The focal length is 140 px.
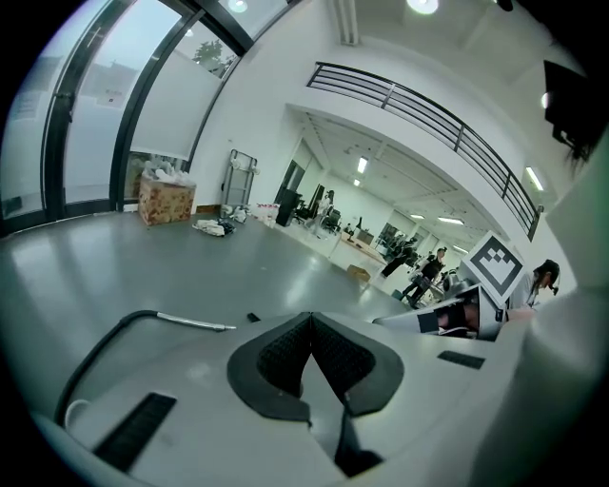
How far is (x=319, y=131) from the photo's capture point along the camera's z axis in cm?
332.1

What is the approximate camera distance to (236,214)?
227.0 cm

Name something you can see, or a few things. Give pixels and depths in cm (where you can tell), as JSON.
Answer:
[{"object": "wand", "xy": [195, 323], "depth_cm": 64.9}, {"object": "cardboard box", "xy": [167, 200]}]

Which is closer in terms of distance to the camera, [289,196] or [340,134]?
[340,134]

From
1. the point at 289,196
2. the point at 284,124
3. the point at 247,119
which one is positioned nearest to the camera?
the point at 247,119

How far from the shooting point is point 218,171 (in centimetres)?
180.1

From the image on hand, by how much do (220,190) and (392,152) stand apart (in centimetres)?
336.2

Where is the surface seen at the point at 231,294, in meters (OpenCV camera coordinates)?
(-0.596, 0.401, 1.009)

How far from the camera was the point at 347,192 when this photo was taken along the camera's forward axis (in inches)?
248.42

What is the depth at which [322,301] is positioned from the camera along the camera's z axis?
1.43 m

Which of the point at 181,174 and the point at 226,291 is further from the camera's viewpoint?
the point at 181,174

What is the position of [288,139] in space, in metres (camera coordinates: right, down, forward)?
(-0.448, -2.360, 2.857)

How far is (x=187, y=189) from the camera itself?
1.36m

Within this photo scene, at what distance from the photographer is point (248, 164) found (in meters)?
2.20

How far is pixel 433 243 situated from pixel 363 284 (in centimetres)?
645.3

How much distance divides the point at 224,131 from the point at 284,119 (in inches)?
55.11

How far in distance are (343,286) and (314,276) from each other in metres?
0.44

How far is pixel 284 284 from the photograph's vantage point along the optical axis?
4.664 feet
